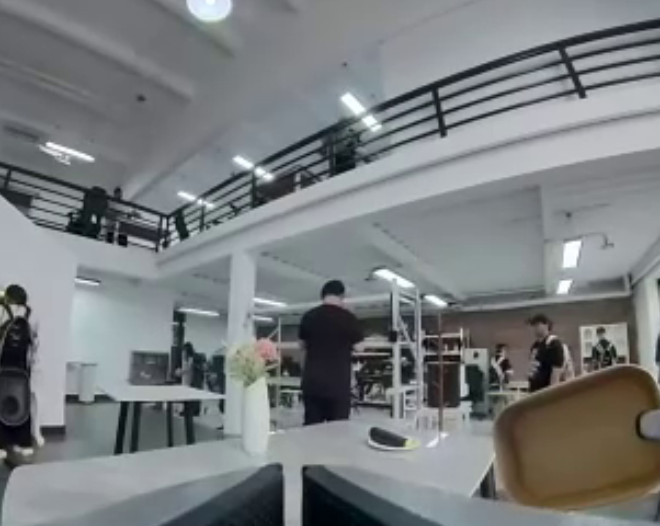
Taking depth into account, what's the distance between the container at (582,439) and the spot at (218,259)?
4.40 m
What's the camera's distance to the container at (582,439)?
0.27 m
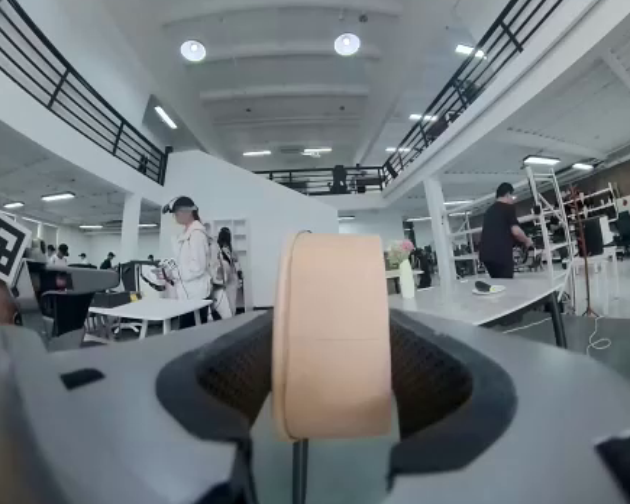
Taking depth into account, what's the distance between the spot at (174,65) and the spot at (261,19)?
2.52 m
What's the camera's distance to the spot at (284,44)?
3.77 m
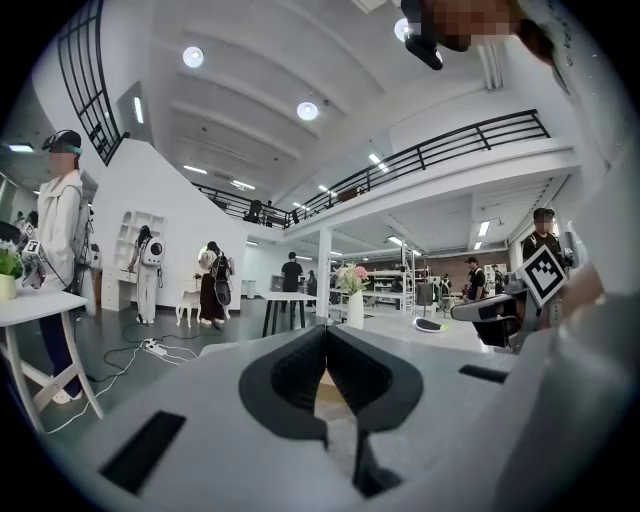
Taking depth into account, what's the distance between the spot at (217,191) and the spot at (441,159)?
5.95 m
What's the camera's distance to the spot at (297,239)?
5.20 m
